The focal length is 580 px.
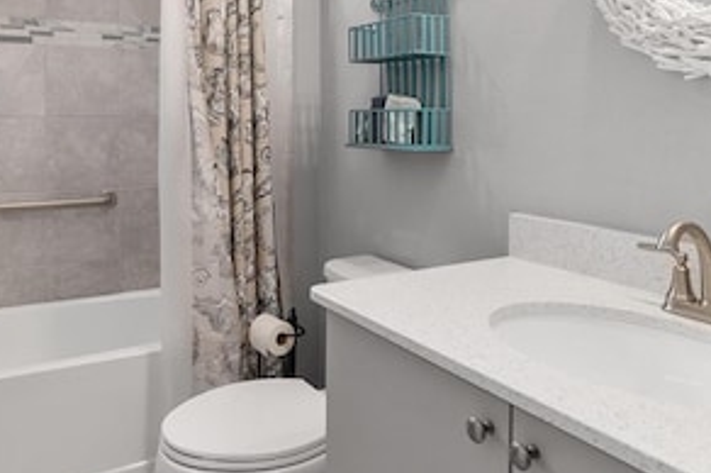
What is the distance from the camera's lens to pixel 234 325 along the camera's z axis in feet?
6.74

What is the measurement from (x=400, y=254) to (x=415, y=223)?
0.13 metres

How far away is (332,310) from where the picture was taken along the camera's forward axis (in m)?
1.18

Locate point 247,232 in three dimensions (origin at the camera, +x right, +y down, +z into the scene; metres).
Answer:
(-0.39, -0.03, 2.04)

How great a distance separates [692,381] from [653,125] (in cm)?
46

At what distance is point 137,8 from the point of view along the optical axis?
249 centimetres

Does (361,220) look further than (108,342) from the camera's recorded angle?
No

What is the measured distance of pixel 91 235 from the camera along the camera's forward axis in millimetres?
2572

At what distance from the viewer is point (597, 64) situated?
4.29 feet

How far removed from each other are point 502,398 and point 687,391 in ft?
1.41

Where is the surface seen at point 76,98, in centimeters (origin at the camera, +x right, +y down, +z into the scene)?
(-127, -62, 241)

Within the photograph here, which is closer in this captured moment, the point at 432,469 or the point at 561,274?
the point at 432,469

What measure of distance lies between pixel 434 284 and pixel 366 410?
292 millimetres

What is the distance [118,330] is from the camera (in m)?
2.60

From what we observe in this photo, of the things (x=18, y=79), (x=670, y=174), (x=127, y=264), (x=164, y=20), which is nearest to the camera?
(x=670, y=174)

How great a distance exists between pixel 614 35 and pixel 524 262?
54cm

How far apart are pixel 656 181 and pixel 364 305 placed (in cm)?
63

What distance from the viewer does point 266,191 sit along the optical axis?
2.07m

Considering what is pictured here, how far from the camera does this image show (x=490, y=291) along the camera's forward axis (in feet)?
4.12

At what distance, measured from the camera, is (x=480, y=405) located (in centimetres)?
92

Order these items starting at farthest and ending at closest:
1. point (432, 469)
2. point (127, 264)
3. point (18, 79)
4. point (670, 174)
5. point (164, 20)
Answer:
1. point (127, 264)
2. point (18, 79)
3. point (164, 20)
4. point (670, 174)
5. point (432, 469)

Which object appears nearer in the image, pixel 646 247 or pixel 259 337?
pixel 646 247

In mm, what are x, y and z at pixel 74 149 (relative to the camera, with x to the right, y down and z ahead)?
(-1284, -390, 2455)
